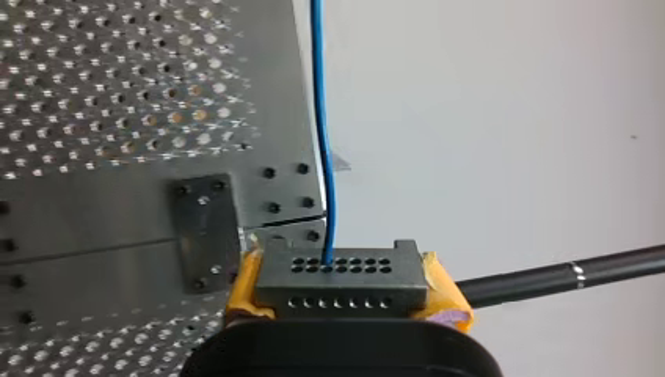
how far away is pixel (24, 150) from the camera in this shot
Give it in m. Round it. approximately 0.37 metres
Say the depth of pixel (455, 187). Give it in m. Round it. approximately 0.45 metres
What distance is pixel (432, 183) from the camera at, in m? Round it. approximately 0.45 metres
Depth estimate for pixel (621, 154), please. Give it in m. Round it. approximately 0.47 metres
